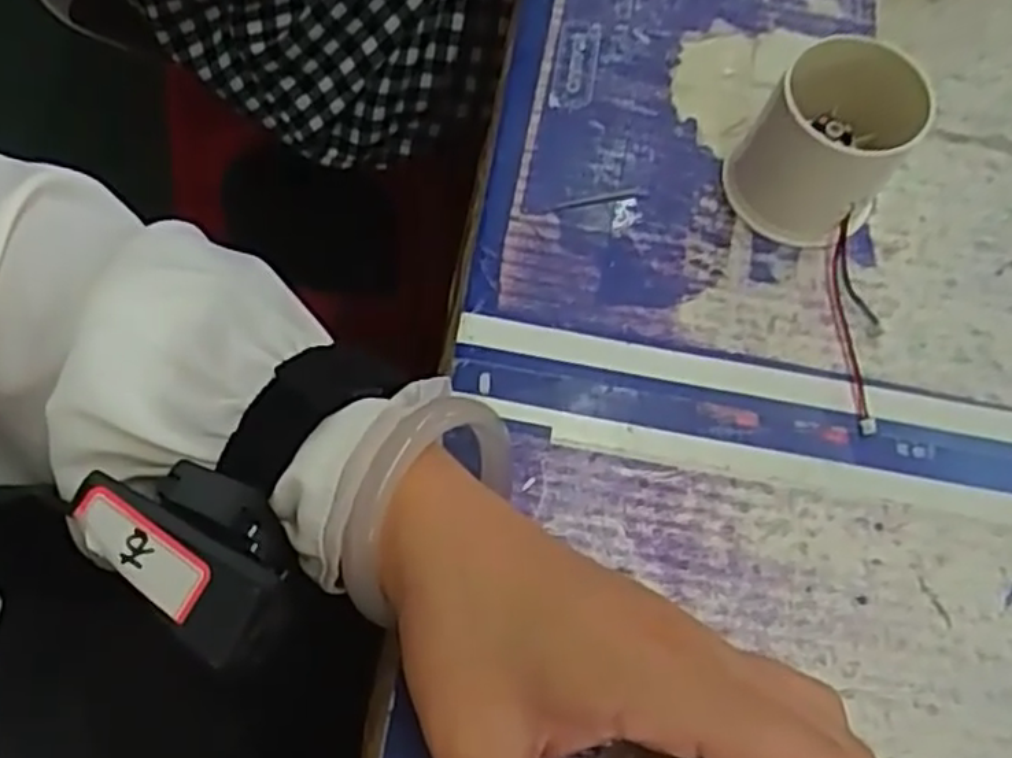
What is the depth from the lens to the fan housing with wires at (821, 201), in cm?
31.2
